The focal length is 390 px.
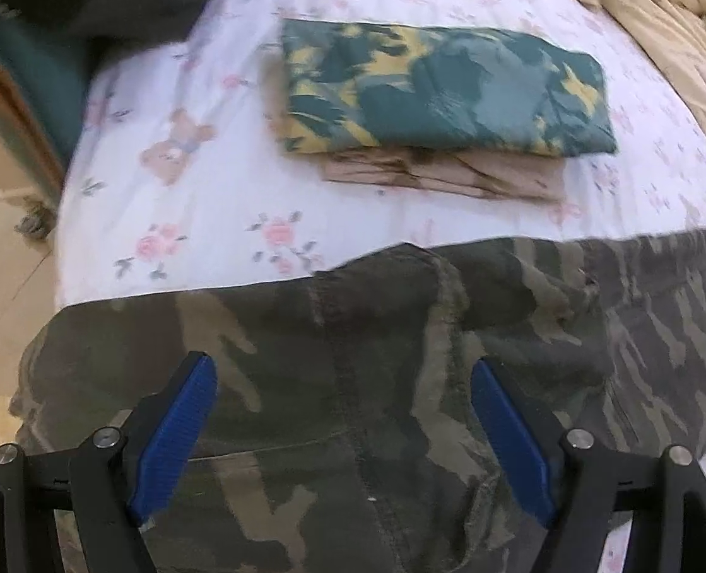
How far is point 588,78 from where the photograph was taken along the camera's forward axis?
11.03 inches

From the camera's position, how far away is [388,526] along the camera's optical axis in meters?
0.19

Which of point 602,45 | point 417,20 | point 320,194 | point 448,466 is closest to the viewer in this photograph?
point 448,466

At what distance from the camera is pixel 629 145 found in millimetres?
370

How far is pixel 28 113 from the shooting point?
6.65 inches

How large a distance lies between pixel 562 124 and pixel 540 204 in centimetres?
7.8

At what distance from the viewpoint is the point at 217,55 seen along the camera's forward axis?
28.9 cm

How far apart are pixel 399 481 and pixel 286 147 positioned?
245 mm

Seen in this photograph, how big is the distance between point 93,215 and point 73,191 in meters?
0.03

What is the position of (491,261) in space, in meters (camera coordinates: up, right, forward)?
(0.016, 0.097, 0.259)

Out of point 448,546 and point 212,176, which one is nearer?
point 448,546

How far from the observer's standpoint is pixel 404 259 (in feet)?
0.81

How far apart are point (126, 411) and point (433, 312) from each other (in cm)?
19.7

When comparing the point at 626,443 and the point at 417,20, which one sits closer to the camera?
the point at 626,443

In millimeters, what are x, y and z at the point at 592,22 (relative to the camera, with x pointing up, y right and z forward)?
(473, 450, 489)

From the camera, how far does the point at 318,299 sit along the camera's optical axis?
234 millimetres

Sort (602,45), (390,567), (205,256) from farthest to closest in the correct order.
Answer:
(602,45) → (205,256) → (390,567)

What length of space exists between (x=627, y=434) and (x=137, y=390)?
13.85 inches

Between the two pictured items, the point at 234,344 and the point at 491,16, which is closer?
the point at 234,344

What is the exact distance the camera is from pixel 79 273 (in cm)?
22.2

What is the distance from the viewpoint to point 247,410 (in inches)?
8.07

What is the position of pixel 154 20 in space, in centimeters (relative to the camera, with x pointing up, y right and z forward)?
(21.0, -15.9, 22.6)

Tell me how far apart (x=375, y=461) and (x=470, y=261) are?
14.4 centimetres
